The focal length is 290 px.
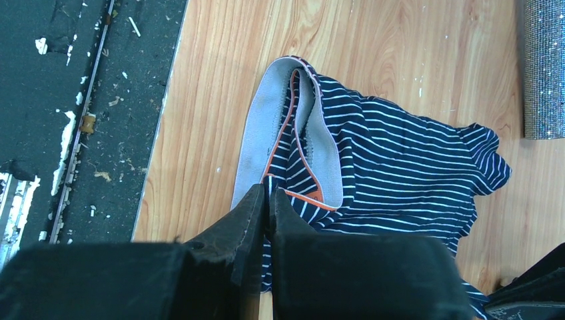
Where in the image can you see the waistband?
(268, 193)

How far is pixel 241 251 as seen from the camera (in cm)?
6.9

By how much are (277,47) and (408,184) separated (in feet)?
0.520

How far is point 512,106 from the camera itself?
0.341 meters

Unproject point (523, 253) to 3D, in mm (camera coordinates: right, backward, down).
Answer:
(308, -357, 120)

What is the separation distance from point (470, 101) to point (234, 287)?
33.7 centimetres

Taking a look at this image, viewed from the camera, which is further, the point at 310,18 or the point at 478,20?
the point at 478,20

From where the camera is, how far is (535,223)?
371 millimetres

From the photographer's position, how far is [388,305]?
1.15 inches

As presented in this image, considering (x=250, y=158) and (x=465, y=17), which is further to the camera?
(x=465, y=17)

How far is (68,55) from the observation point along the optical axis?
0.143 meters

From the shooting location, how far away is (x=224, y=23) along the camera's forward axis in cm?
18.0

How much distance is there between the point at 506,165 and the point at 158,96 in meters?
0.352

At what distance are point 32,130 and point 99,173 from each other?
0.130 feet

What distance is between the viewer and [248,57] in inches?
7.38

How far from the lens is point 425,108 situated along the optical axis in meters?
0.268

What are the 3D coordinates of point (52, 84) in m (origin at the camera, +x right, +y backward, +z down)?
(-0.113, -0.141, -0.037)

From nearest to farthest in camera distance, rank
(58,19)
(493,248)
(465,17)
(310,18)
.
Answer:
(58,19) < (310,18) < (465,17) < (493,248)
